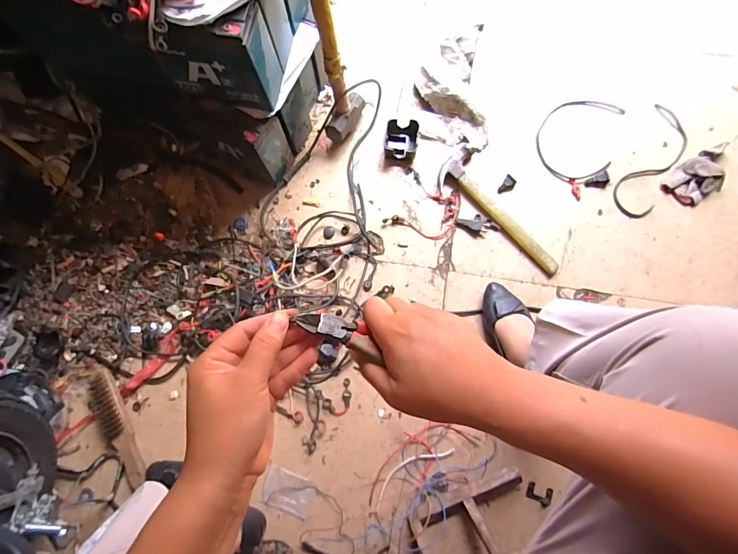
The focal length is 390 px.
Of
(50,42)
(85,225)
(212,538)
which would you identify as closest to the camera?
(212,538)

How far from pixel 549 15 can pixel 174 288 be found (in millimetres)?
1077

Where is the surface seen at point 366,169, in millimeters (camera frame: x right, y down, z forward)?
(-5, -236, 867)

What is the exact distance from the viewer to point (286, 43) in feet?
2.34

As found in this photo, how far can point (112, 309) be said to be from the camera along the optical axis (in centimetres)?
80.5

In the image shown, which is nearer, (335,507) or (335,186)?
(335,507)

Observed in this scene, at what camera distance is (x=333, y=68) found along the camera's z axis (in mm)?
748

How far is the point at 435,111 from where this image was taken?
88.1cm

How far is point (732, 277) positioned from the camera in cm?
82.4

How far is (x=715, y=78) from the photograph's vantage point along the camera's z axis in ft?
2.99

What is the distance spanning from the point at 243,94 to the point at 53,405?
66.7 cm

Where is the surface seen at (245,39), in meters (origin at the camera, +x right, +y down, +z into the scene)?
(-0.175, -0.338, 0.561)

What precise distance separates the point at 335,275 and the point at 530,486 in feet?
1.77

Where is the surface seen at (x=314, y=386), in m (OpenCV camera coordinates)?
(-0.105, 0.211, 0.762)

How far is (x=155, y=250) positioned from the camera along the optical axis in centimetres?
83.0

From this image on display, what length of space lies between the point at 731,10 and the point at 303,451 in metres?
1.41

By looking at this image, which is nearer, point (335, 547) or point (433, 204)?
point (335, 547)

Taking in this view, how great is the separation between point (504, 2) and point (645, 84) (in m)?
0.39

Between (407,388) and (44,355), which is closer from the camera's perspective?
(407,388)

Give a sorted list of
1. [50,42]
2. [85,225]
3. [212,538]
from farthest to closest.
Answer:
1. [85,225]
2. [50,42]
3. [212,538]

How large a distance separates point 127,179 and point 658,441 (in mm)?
994

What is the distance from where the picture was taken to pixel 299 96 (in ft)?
2.53

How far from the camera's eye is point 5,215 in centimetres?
83.0
